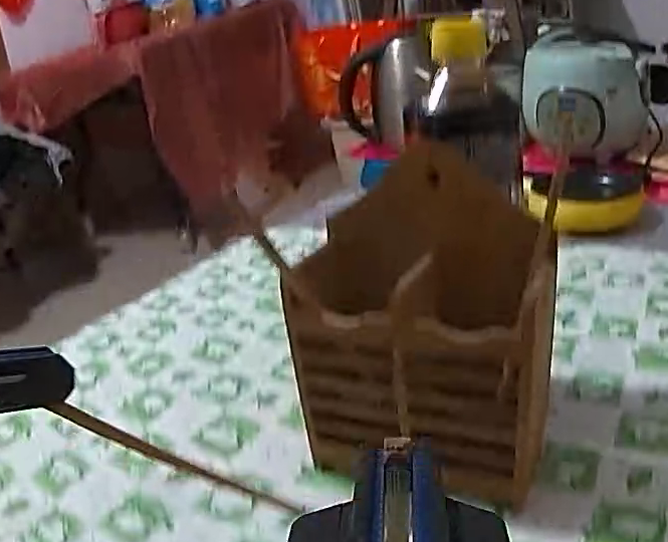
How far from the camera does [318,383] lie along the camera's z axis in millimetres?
366

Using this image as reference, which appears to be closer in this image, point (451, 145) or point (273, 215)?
point (451, 145)

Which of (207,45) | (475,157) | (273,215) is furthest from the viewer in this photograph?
(273,215)

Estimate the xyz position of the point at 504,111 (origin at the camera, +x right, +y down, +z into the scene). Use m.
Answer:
(0.099, -0.095, 0.348)

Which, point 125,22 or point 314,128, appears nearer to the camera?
point 125,22

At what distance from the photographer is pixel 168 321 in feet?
2.08

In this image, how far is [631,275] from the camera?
57.4cm

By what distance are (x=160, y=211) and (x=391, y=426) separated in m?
2.39

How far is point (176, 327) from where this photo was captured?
2.012 feet

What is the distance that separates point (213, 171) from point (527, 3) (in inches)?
49.86

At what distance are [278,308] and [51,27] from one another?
241.1 centimetres

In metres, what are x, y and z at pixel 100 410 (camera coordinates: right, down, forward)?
(-0.199, 0.114, 0.489)

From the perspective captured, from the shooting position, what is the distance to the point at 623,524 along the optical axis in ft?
0.99

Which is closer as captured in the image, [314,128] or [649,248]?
[649,248]

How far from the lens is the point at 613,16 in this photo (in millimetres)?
2151

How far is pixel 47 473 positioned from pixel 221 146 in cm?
172.8

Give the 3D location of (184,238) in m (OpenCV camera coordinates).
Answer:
(-0.527, -0.117, 2.133)

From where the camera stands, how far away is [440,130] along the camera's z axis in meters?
0.35

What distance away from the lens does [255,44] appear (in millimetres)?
2090

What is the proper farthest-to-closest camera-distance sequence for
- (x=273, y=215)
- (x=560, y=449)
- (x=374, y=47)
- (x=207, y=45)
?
(x=273, y=215) → (x=207, y=45) → (x=374, y=47) → (x=560, y=449)

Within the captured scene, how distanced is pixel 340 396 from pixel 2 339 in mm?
1862

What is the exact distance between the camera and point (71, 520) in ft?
1.21

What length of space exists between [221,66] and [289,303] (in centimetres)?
178.8
